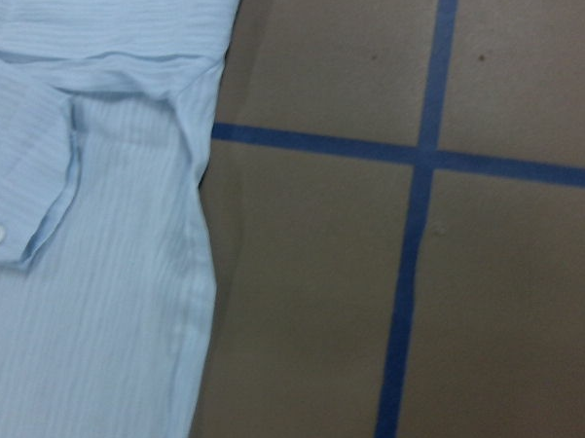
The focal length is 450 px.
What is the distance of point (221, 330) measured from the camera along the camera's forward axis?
230mm

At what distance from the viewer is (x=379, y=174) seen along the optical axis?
0.230 m

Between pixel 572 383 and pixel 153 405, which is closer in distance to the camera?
pixel 572 383

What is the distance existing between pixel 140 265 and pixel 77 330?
49mm

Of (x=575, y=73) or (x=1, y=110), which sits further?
(x=1, y=110)

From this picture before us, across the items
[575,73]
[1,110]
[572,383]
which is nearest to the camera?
[572,383]

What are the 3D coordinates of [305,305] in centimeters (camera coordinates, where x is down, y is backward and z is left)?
(4.3, -22.5, -0.6)

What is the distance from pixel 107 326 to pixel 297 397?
106 millimetres

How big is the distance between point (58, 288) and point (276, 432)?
0.456ft

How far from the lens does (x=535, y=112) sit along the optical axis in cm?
22.3

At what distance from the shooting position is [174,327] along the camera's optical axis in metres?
0.232

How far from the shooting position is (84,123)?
10.15 inches

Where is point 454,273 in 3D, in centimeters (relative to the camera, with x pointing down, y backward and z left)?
(2.6, -21.7, -7.8)

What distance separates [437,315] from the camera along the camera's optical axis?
215mm

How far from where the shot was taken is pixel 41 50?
26.9 cm

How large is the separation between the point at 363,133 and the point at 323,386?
12.8cm

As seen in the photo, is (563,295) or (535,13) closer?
(563,295)

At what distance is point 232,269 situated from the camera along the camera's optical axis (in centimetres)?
23.4

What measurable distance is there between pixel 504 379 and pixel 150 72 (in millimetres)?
238

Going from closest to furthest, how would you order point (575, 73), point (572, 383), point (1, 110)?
point (572, 383) < point (575, 73) < point (1, 110)

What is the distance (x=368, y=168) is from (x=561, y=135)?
9.4 cm

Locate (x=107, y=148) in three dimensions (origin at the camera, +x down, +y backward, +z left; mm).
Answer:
(-40, -254, 104)

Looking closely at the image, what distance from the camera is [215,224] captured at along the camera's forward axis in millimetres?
239
